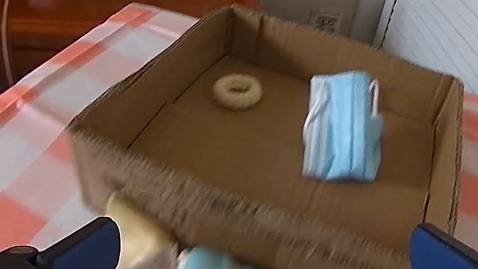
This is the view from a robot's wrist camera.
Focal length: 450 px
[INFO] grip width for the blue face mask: 6.5 cm
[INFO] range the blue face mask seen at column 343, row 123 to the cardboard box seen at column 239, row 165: 8.9 cm
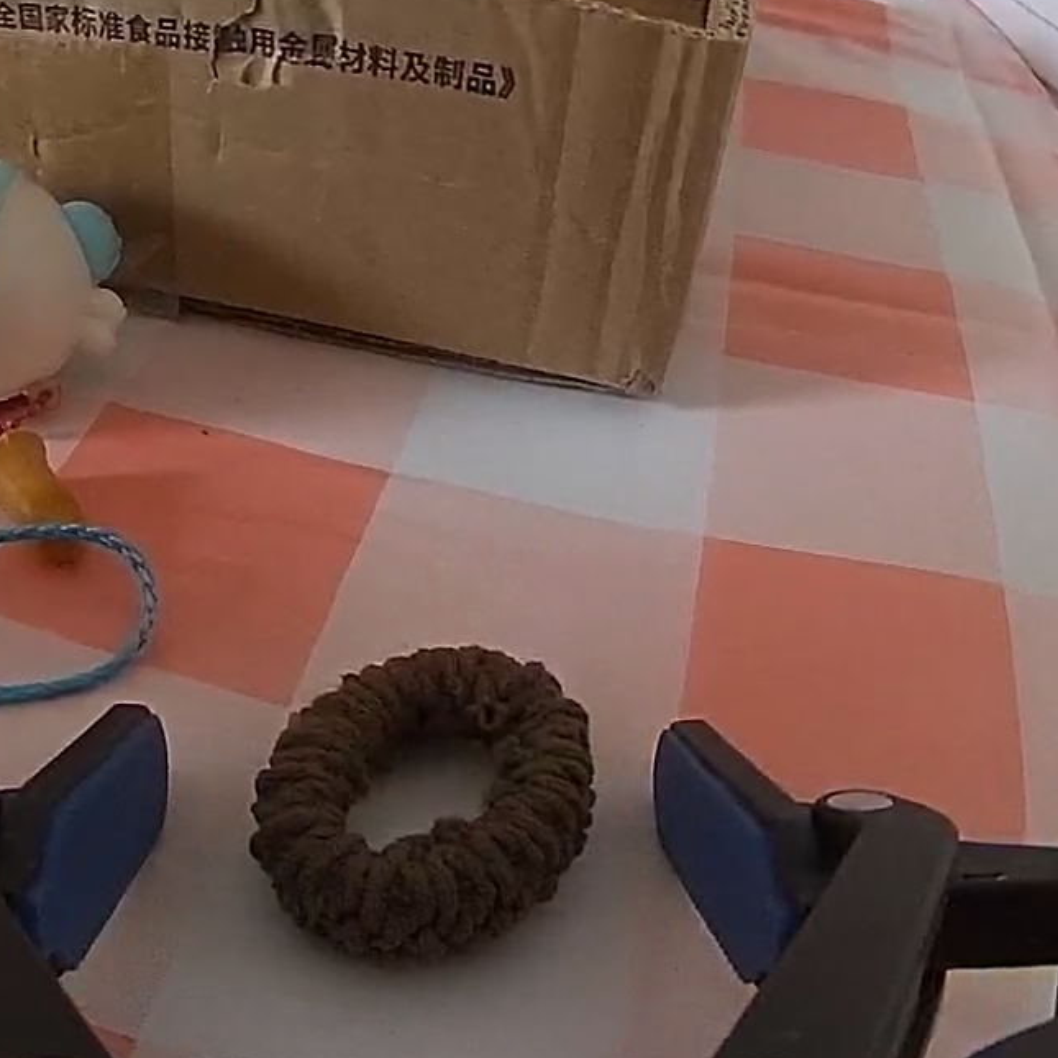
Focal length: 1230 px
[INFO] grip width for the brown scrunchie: 4.5 cm
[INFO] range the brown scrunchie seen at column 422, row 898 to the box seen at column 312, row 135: 13.4 cm
